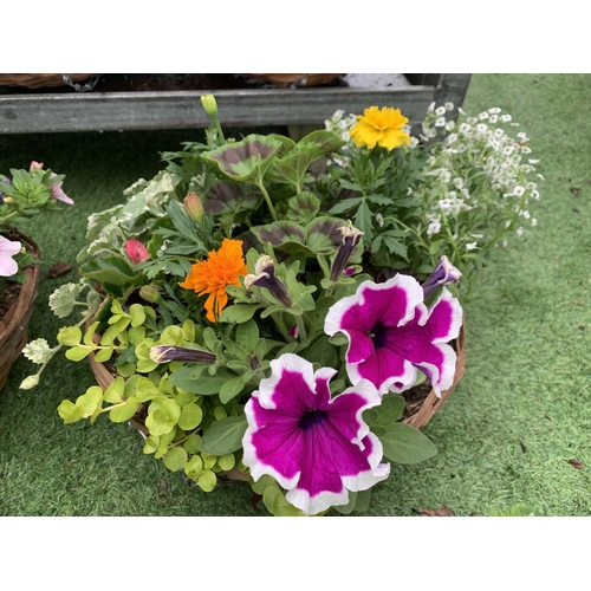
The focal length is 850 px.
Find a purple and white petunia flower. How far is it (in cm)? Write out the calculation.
Position in the image: (312, 435)
Endpoints: (271, 362), (351, 491)
Size in pixels = √((351 - 271)² + (491 - 362)²) = 152 px
True size ≈ 9.0 cm
Depth = focal length · true size / size in pixels = 850 · 9.0 / 152 = 50.3 cm
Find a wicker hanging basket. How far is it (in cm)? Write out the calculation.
Position in the image: (414, 395)
Endpoints: (102, 388), (456, 384)
Size in pixels = √((456 - 102)² + (388 - 384)²) = 354 px
True size ≈ 24.7 cm
Depth = focal length · true size / size in pixels = 850 · 24.7 / 354 = 59.3 cm
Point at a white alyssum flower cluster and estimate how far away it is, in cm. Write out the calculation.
Position in the image: (476, 173)
Endpoints: (460, 109), (491, 245)
Size in pixels = √((491 - 460)² + (245 - 109)²) = 139 px
True size ≈ 10.9 cm
Depth = focal length · true size / size in pixels = 850 · 10.9 / 139 = 66.7 cm
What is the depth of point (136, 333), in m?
0.580
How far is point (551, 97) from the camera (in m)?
0.999
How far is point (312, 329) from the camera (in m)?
0.566
